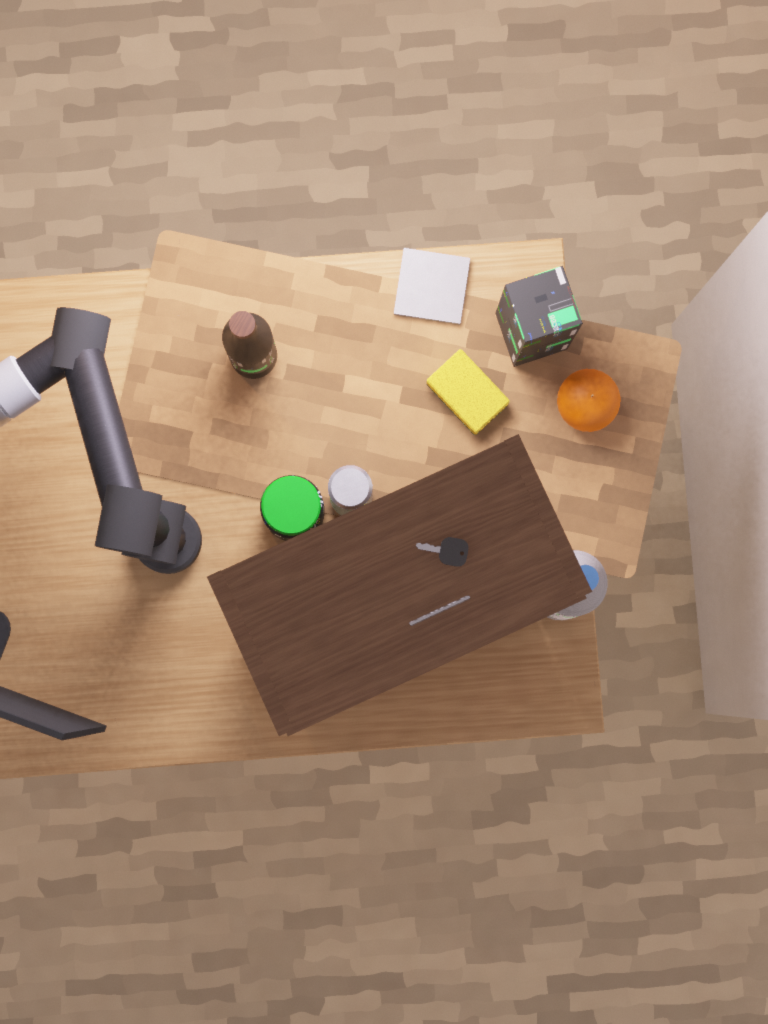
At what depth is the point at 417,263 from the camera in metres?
2.576

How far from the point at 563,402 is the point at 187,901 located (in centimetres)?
123.7

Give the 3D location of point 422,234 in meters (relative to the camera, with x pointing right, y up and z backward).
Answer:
(0.064, 0.464, -3.414)

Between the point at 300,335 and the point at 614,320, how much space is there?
3.166ft

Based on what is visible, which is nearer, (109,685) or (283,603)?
(283,603)

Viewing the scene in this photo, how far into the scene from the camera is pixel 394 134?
3427 mm

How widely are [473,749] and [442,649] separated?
1.477 metres

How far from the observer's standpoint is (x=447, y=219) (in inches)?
134.48

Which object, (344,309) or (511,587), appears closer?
(511,587)

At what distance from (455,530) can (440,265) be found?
748 mm

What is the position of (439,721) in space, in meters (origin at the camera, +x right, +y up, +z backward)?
(0.069, -0.261, -2.543)

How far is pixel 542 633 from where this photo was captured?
255.2cm

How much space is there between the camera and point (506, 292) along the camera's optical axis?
240.3 cm

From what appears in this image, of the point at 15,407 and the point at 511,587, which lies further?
the point at 15,407

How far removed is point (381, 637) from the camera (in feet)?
6.218

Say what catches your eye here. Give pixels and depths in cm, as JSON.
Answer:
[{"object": "bottle", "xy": [249, 345], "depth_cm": 240.0}, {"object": "jar", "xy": [291, 506], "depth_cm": 246.6}]

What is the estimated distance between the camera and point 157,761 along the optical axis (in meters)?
2.536

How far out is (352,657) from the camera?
1.893 m
